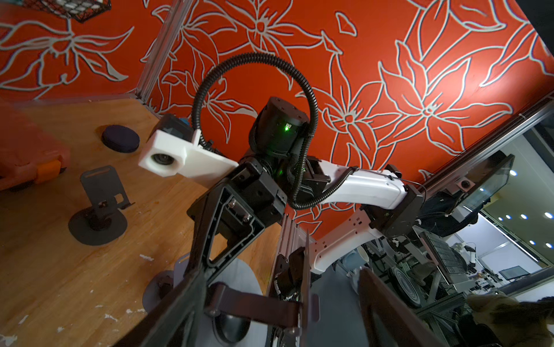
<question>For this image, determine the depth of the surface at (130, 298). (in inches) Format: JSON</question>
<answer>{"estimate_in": 13.7}</answer>
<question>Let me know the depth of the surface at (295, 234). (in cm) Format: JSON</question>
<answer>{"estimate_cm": 82.2}</answer>
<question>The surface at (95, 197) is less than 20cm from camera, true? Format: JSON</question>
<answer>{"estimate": false}</answer>
